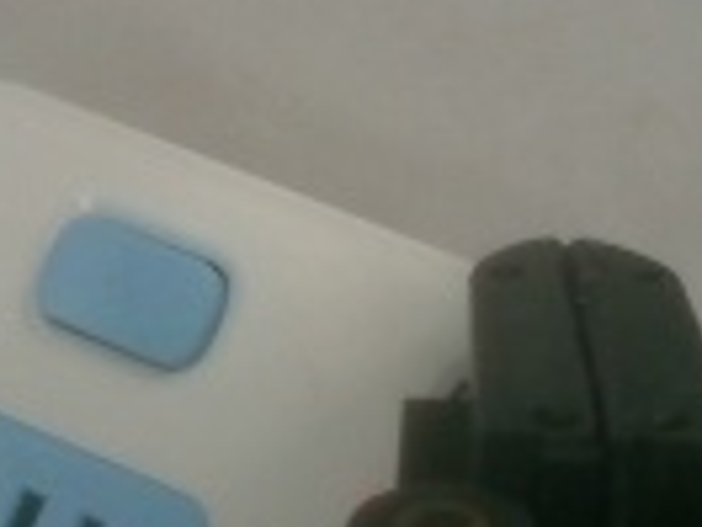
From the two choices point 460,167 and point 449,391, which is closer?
point 449,391

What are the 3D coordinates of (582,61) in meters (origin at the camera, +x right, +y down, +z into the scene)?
(0.030, -0.026, 0.148)

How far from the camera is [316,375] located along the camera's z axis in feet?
0.37

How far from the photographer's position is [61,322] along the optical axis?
0.12 m

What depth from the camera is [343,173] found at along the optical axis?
14.9 cm

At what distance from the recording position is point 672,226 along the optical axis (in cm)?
14.3

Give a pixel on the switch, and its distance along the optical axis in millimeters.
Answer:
(130,290), 116 millimeters

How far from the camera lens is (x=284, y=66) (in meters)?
0.15

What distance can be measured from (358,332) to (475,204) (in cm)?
3.8

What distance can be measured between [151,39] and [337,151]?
29 millimetres

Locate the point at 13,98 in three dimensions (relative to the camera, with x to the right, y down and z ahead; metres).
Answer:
(-0.035, -0.017, 0.123)

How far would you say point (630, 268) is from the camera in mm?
97

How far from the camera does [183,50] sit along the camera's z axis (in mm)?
154

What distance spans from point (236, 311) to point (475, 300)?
24mm

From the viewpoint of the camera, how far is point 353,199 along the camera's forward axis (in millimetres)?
148

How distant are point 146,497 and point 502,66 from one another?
0.07 meters

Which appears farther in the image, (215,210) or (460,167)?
(460,167)
